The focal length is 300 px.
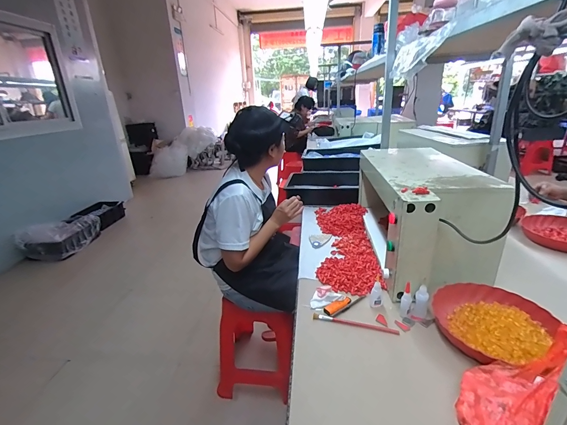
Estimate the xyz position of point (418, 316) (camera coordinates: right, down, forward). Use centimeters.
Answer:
(33.3, 25.5, 73.3)

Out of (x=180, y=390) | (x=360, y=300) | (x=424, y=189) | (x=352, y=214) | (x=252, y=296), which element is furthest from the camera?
(x=180, y=390)

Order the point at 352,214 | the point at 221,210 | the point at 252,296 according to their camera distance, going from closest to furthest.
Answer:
the point at 221,210
the point at 252,296
the point at 352,214

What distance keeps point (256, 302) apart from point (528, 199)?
135.0cm

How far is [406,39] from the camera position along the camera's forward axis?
3.937 feet

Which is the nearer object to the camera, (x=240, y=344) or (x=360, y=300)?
(x=360, y=300)

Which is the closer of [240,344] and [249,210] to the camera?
[249,210]

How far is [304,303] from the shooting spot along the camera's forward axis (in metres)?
0.785

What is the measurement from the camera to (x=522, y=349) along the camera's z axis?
59.5 centimetres

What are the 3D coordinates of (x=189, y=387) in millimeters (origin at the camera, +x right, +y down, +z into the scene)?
(-465, 864, 1468)

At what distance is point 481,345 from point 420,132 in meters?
1.481

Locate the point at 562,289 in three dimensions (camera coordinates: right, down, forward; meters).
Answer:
(0.767, 0.210, 0.818)

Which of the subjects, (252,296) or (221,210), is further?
(252,296)

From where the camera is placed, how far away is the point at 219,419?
127.6cm

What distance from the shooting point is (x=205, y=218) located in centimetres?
111.6

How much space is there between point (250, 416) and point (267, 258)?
2.222 feet

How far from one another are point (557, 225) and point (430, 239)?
80.3 cm

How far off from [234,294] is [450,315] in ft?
2.444

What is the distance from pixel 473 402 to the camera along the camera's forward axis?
0.487 m

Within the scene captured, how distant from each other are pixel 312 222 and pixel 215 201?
0.459 m

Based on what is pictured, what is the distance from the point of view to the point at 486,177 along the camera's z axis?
33.21 inches

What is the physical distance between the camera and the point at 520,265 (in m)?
0.934

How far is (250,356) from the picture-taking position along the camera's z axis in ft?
5.176
